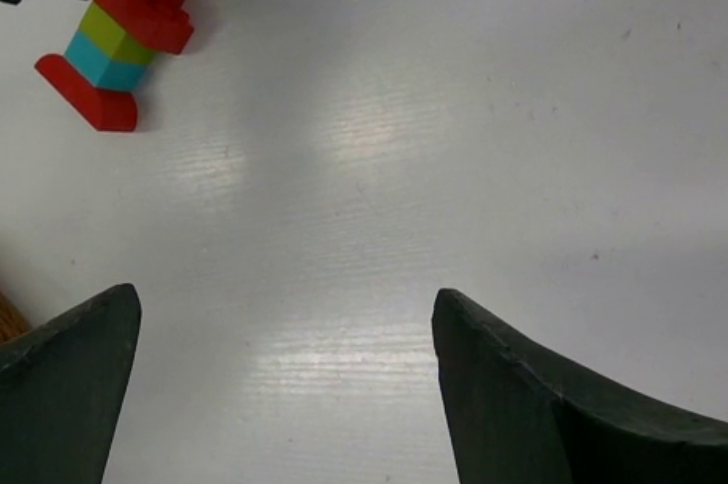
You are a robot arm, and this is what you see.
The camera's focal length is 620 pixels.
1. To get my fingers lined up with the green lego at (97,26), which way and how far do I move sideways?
Left 0.114 m.
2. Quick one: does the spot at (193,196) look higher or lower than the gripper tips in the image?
Higher.
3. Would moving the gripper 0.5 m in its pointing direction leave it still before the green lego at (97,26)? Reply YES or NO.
NO.
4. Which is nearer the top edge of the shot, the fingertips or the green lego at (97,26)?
The green lego at (97,26).
